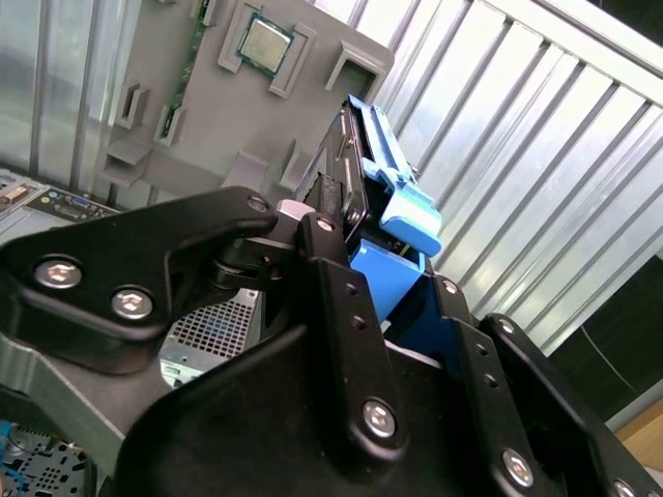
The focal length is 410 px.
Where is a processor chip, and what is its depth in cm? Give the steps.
Position in the image: (265, 41)
Edge pixels: (245, 33), (284, 56)
Apparent size = √((284 − 245)² + (56 − 33)²) = 45 px
Physical size ≈ 3.6 cm
Distance from the camera = focal length × physical size / apparent size = 410 × 3.6 / 45 = 32.8 cm
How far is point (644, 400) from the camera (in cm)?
81.8
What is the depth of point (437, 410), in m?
0.08
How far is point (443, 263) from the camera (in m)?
0.47
